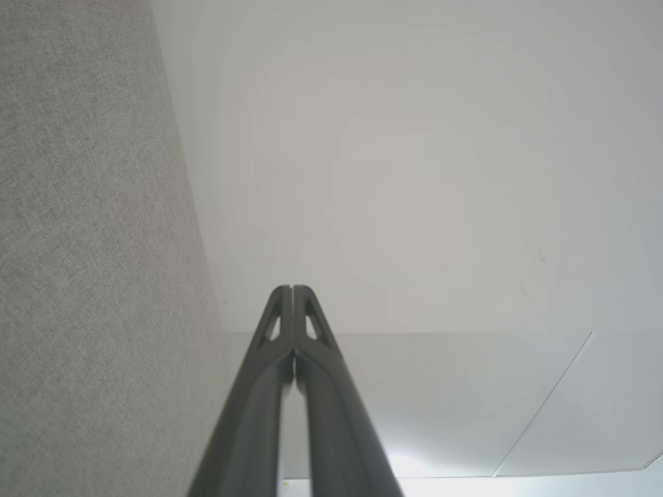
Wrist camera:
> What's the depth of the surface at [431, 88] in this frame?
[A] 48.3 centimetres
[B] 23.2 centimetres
[A]
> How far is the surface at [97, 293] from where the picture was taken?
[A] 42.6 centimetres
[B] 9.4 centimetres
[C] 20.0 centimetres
[C]
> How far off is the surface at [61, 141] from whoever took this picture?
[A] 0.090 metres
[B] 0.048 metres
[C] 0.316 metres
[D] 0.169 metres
[D]
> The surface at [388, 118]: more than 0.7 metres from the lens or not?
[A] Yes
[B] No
[B]
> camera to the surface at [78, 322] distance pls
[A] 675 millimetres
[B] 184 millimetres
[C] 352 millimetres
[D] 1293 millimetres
[B]
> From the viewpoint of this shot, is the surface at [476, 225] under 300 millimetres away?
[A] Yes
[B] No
[B]
